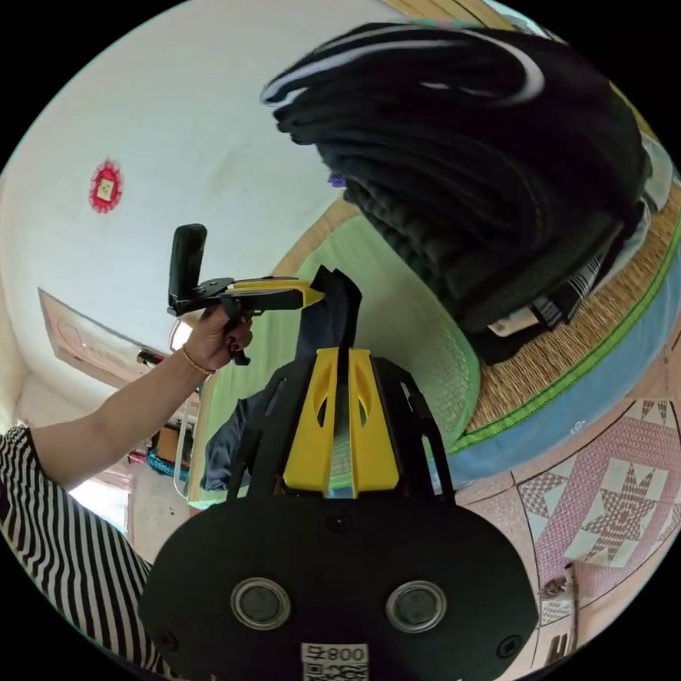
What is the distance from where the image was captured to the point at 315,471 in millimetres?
59

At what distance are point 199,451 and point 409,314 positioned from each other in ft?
3.861

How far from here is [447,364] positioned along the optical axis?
0.270 meters

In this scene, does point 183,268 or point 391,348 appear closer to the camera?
point 183,268

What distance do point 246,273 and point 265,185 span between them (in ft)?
1.516

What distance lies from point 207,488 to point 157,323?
3.801 feet

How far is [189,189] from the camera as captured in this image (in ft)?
2.203

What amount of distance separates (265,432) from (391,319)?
1.106ft

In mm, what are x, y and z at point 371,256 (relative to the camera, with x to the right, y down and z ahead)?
(76, -203, 501)

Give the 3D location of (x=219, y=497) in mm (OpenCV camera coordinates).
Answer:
(-419, 529, 550)

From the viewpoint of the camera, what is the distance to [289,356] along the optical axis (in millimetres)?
570

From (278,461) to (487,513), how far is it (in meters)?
0.947

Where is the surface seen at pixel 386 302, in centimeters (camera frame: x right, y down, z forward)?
(8.7, -7.2, 40.3)

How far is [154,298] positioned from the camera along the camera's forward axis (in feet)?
3.363

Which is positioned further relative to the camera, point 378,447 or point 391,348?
point 391,348

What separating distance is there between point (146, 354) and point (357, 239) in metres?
1.752

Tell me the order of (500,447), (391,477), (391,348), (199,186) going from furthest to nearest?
(199,186)
(391,348)
(500,447)
(391,477)

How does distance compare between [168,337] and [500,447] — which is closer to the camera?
[500,447]

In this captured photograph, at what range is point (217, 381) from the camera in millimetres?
1053

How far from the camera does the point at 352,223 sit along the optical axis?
26.16 inches

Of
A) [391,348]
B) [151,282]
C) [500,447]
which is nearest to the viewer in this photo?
[500,447]

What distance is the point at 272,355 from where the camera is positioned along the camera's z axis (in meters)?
0.656

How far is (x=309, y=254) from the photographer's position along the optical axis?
80.6 centimetres
